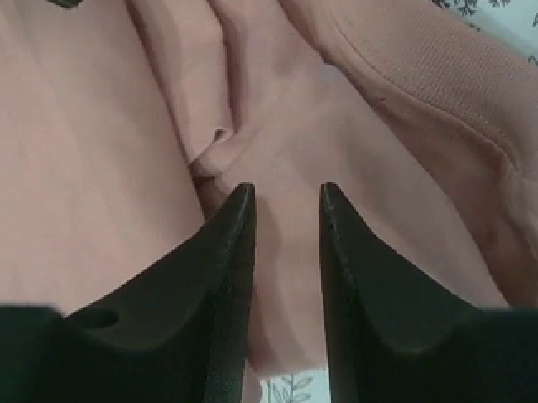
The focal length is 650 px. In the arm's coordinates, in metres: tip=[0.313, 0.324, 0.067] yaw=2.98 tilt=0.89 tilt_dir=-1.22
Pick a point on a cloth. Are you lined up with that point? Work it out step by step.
Cloth: at (219, 62)
Spot straight below the gripper: (331, 180)
Error right in the image ≈ -0.039 m
Error up in the image ≈ 0.030 m
Image right, in the arm's axes = (cos(yaw), sin(yaw)) = (cos(2.98), sin(2.98)) = (-0.987, 0.161)
Image up, in the arm's axes = (-sin(yaw), cos(yaw)) = (-0.161, -0.987)
Move = error right · image right + error up · image up = -0.039 · (-0.987, 0.161) + 0.030 · (-0.161, -0.987) = (0.034, -0.036) m
New position = tip + move = (0.313, 0.324) + (0.034, -0.036) = (0.347, 0.288) m
Length of the move = √(0.034² + (-0.036)²) = 0.050 m
Lined up (within 0.02 m)? 0.050 ≥ 0.02, so no
